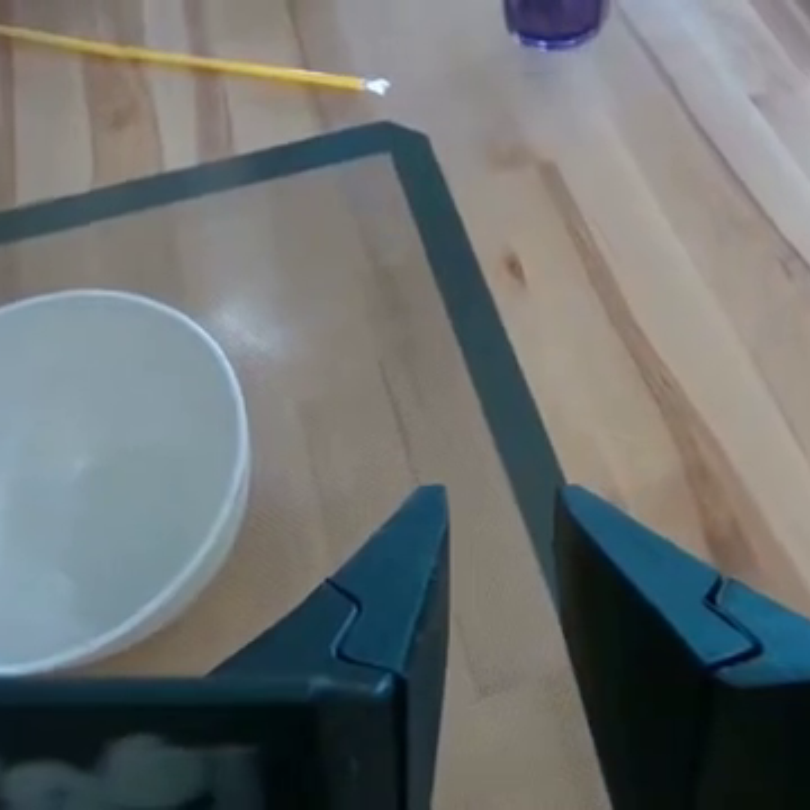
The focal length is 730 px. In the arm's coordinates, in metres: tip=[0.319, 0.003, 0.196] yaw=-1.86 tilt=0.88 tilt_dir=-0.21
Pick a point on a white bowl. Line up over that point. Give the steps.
White bowl: pixel (41, 480)
Going straight down, the gripper lands at: (518, 702)
Offset right in the image ≈ -0.204 m
Offset up in the image ≈ 0.087 m
Image right, in the arm's axes = (cos(yaw), sin(yaw)) = (cos(-1.86), sin(-1.86)) = (-0.285, -0.958)
Image up, in the arm's axes = (-sin(yaw), cos(yaw)) = (0.958, -0.285)
Move = offset right × image right + offset up × image up = -0.204 × (-0.285, -0.958) + 0.087 × (0.958, -0.285) = (0.141, 0.171) m
New position = tip + move = (0.319, 0.003) + (0.141, 0.171) = (0.460, 0.174) m
Length of the move = √(0.141² + 0.171²) = 0.222 m
Already lined up (within 0.02 m)? 0.222 ≥ 0.02, so no
